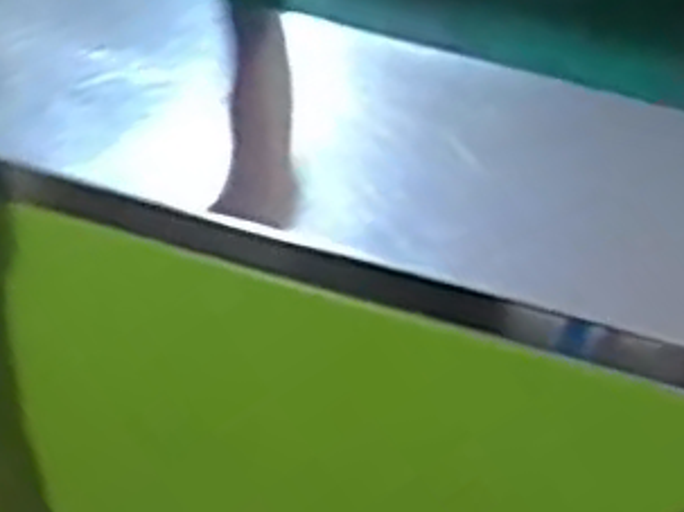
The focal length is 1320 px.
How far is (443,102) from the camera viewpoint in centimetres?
100.9

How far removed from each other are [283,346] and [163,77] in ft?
0.731

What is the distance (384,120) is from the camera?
993 millimetres

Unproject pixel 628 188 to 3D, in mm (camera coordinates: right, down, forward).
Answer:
(203, -48, 937)

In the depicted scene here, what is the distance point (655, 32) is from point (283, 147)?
39.2 cm

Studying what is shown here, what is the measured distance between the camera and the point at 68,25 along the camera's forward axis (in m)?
1.030

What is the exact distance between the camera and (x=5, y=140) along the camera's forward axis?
37.58 inches

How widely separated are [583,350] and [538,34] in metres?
0.419

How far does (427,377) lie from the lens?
98.2 cm

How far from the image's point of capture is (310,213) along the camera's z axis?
0.924 meters

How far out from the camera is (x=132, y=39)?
101.6 centimetres

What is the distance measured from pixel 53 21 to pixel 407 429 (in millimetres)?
425

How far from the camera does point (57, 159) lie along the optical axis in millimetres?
946

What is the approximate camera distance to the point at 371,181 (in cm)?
94.5

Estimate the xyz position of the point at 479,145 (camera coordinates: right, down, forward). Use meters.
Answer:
(0.101, -0.081, 0.972)

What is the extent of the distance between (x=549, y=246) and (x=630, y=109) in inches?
6.35

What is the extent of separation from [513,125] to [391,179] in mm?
111

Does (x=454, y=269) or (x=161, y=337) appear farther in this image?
(x=161, y=337)

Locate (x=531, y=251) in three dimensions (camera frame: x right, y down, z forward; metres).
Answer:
(0.128, -0.003, 0.894)

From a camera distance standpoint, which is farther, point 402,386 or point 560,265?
point 402,386

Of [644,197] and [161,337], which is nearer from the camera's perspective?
[644,197]
